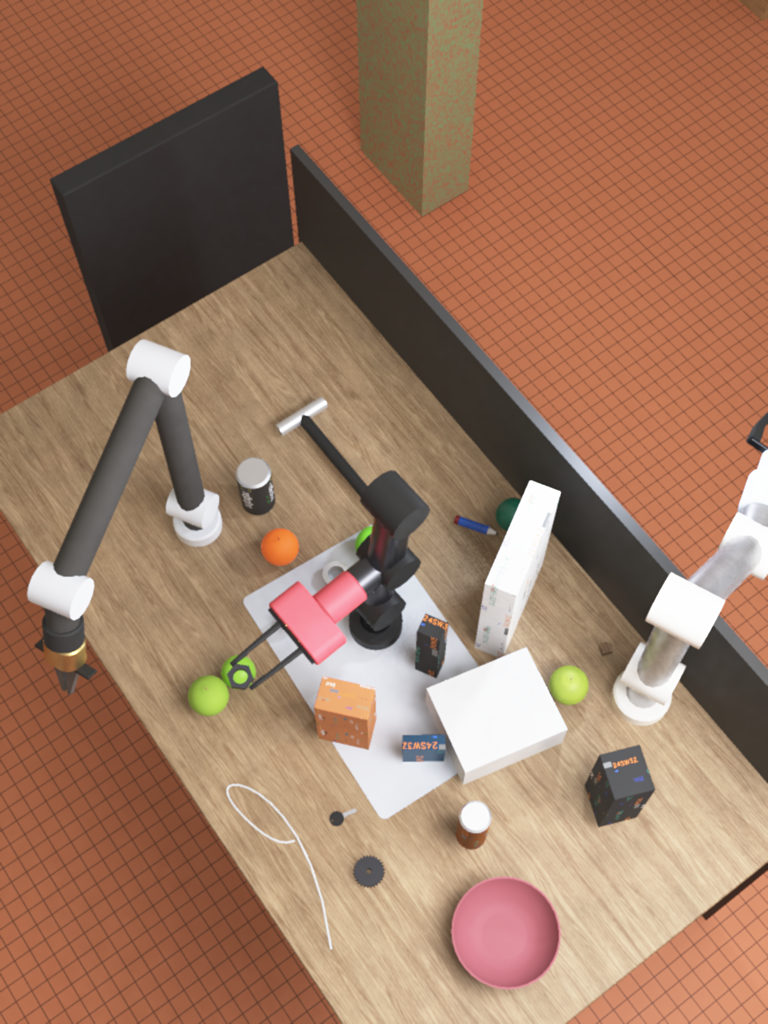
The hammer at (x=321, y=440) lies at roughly 2.66 metres from the camera.
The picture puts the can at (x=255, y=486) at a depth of 2.50 metres.
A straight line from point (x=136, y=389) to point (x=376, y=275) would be 0.71 metres long.
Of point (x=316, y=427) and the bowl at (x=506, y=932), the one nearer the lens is the bowl at (x=506, y=932).
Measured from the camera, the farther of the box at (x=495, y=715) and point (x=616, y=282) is point (x=616, y=282).
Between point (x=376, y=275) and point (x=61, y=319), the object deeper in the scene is point (x=61, y=319).
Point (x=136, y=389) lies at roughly 2.09 metres from the camera.
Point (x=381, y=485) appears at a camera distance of 2.09 metres.
